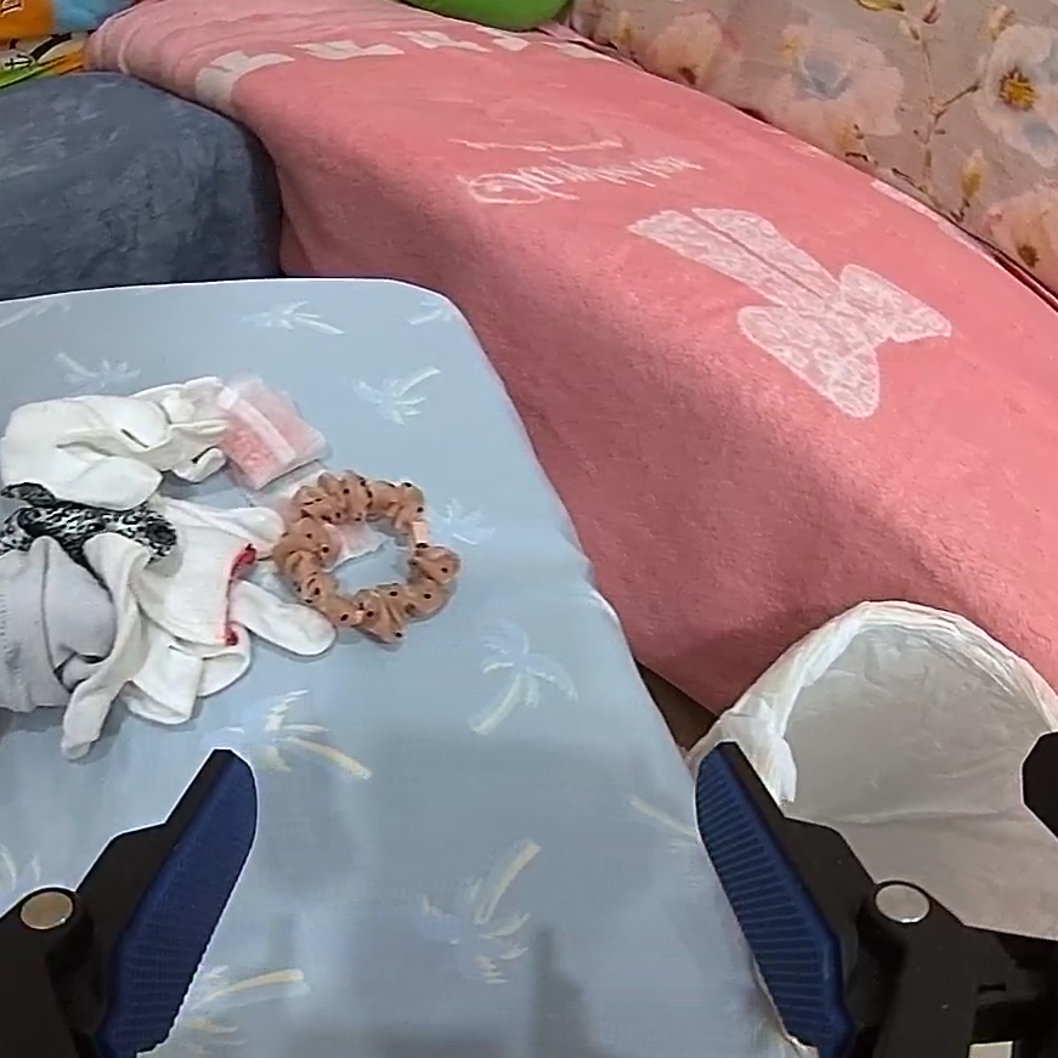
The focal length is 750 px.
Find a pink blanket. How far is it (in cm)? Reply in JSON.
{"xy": [788, 403], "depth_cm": 39.5}
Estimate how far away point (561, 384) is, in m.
0.485
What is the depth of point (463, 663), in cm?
28.9
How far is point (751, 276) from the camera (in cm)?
47.8
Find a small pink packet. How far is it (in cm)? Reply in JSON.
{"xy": [269, 436], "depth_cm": 31.0}
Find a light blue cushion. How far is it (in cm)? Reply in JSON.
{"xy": [86, 179], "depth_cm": 54.5}
